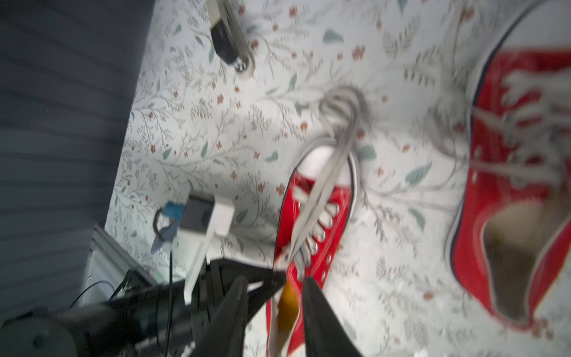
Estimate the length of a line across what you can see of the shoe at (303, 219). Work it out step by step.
Actual size ≈ 7.9 cm
Endpoints: (280, 211), (342, 234)
Size in the image = √((342 − 280)² + (234 − 211)²) = 66 px
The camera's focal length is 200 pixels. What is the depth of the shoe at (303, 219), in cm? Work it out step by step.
Distance = focal length × actual size ÷ size in the image = 200 × 7.9 ÷ 66 = 23.9 cm
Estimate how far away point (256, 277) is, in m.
0.224
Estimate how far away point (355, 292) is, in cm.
24.9
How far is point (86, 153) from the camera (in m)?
0.489
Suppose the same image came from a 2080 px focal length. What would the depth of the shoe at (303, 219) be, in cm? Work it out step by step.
Distance = focal length × actual size ÷ size in the image = 2080 × 7.9 ÷ 66 = 249.0 cm
